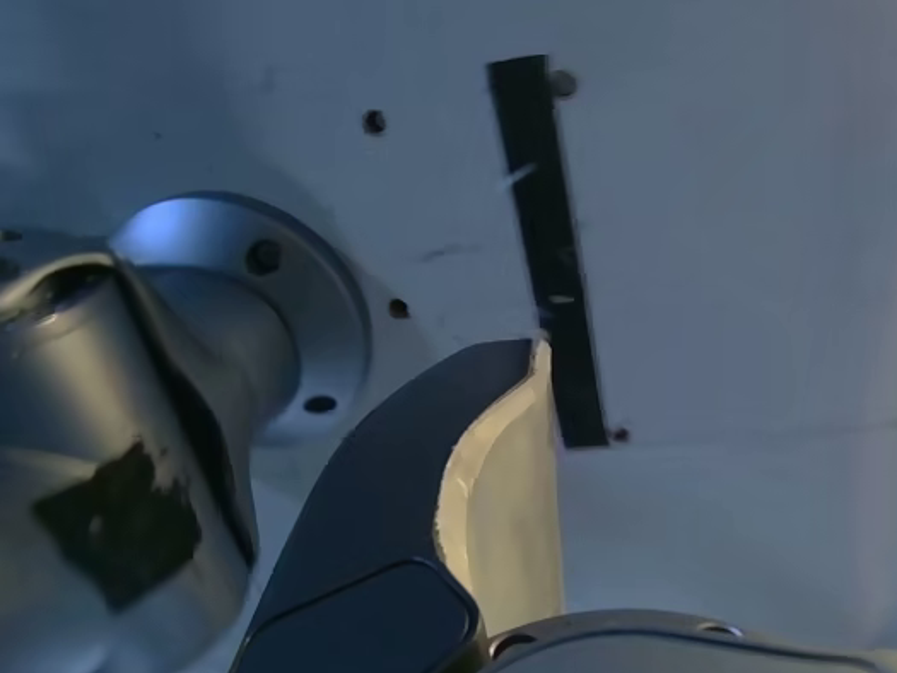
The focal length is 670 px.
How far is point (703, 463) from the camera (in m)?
0.286
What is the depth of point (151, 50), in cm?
21.8
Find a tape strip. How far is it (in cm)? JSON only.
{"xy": [551, 257], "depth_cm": 24.3}
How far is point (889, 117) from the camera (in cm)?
20.8
